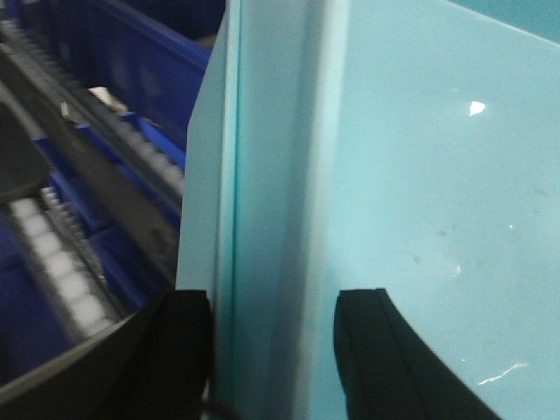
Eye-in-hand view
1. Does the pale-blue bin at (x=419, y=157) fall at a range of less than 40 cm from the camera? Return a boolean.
true
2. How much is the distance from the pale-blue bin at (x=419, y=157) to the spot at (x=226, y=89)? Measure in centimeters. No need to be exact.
11 cm
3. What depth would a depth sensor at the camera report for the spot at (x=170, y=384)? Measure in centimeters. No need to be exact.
7 cm
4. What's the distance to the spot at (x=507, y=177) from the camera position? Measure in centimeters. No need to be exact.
22 cm
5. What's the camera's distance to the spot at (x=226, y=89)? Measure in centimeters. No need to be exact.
11 cm
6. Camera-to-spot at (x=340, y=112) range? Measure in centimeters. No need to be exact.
17 cm
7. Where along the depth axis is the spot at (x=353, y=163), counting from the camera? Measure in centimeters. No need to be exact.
17 cm
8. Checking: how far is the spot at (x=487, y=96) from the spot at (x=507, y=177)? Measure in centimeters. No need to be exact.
4 cm
